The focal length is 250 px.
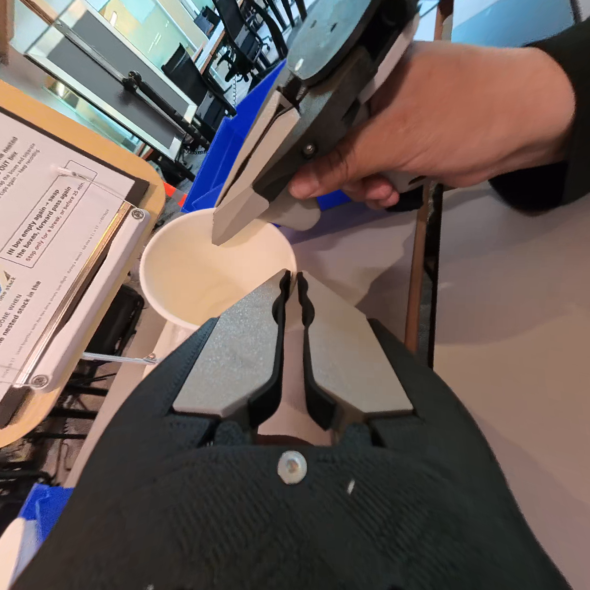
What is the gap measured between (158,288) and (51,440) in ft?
14.26

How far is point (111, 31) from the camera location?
623mm

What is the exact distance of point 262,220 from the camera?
6.48 inches

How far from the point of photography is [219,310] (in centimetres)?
17.0

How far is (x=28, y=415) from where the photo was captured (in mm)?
238

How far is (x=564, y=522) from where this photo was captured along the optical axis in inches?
4.47

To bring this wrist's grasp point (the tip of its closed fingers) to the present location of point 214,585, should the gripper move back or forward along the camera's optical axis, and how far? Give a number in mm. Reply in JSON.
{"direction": "back", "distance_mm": 116}

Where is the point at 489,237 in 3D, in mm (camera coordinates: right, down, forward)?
(144, -43, 183)

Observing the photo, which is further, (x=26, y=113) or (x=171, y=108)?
(x=171, y=108)

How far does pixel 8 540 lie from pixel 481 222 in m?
0.49

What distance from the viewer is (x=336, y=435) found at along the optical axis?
7.5 centimetres

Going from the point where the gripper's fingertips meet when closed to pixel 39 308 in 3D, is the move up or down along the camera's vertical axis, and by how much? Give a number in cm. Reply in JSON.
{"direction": "down", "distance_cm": 2.9}

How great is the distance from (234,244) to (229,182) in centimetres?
4.0

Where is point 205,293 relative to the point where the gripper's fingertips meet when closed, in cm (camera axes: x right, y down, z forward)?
(-6.1, 1.3, 1.7)

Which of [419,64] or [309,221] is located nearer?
[419,64]

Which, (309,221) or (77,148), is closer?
(309,221)

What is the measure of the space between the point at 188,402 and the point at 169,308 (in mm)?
89

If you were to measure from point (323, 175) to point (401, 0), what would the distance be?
65 millimetres

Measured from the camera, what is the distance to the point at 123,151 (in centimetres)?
30.3

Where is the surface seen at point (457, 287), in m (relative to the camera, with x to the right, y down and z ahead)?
(0.120, -0.005, 0.182)

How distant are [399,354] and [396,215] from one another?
203 millimetres

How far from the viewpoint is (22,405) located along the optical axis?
237 millimetres

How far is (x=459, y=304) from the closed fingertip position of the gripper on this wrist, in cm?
12.2

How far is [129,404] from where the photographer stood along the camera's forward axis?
0.07 metres

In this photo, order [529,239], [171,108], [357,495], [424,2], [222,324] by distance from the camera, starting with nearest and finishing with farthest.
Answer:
[357,495] → [222,324] → [529,239] → [424,2] → [171,108]

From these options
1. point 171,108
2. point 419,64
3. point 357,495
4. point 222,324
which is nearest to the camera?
point 357,495

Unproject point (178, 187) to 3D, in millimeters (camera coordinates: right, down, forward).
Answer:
(-2042, -1870, 4322)
